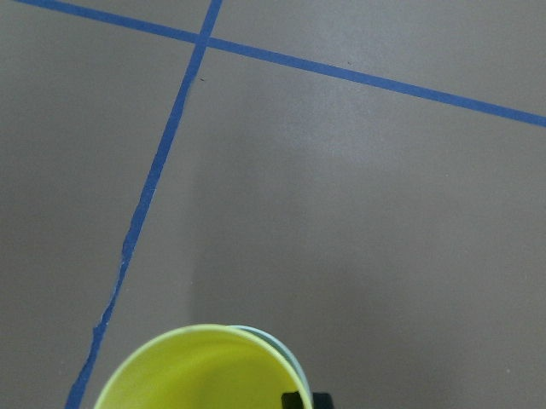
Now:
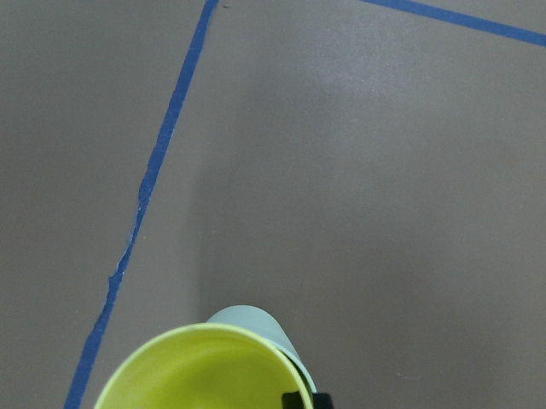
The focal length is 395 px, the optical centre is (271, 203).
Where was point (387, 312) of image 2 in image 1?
[352, 353]
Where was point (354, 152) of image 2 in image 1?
[318, 207]
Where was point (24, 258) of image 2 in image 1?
[13, 312]
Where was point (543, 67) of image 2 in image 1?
[480, 129]
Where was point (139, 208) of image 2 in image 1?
[122, 262]
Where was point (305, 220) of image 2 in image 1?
[276, 269]
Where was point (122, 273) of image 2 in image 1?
[106, 323]
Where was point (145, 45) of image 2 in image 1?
[130, 114]
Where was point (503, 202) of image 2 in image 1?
[451, 249]
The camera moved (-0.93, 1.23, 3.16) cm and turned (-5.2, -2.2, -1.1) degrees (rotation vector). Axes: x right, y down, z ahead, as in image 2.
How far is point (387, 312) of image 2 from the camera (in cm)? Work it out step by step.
In image 1: (352, 353)
Lens distortion: small
Corrected for the turn = (352, 353) rotated by (5.2, 2.2, 1.1) degrees = (363, 316)
Shift in x = 363 - 387 = -24 px
Pixels from centre = 363 - 271 = 92 px
Depth = (focal length × move right - pixels from centre × move ahead) / shift = (395 × (-0.93) - 92 × 3.16) / (-24) = (-367.35 - 290.72) / (-24) = -658.07 / (-24) = 27.4 cm
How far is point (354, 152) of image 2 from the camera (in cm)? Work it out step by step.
In image 1: (318, 207)
Lens distortion: small
Corrected for the turn = (318, 207) rotated by (5.2, 2.2, 1.1) degrees = (334, 172)
Shift in x = 334 - 354 = -20 px
Pixels from centre = 334 - 271 = 63 px
Depth = (focal length × move right - pixels from centre × move ahead) / shift = (395 × (-0.93) - 63 × 3.16) / (-20) = (-367.35 - 199.08) / (-20) = -566.43 / (-20) = 28.3 cm
